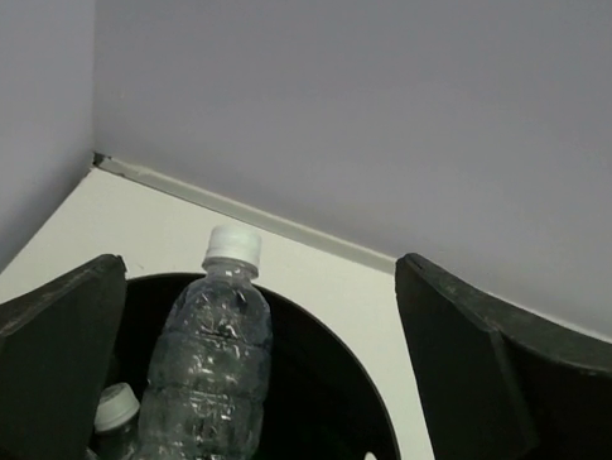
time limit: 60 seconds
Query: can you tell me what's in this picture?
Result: a gripper's dark fingers are spread above a round black bin holding plastic bottles with white caps, next to a plain grey wall.
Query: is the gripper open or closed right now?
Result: it's open
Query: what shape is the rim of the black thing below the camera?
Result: the rim looks round, like part of a circle.
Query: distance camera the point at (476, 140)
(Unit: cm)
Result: 59.6 cm
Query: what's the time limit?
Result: 60 seconds
